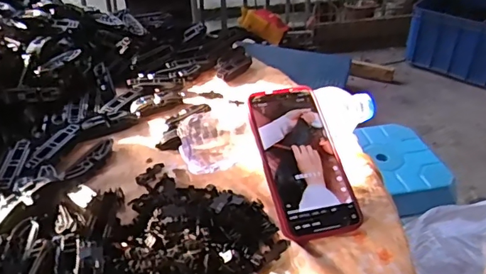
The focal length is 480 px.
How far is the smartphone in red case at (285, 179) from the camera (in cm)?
46.9
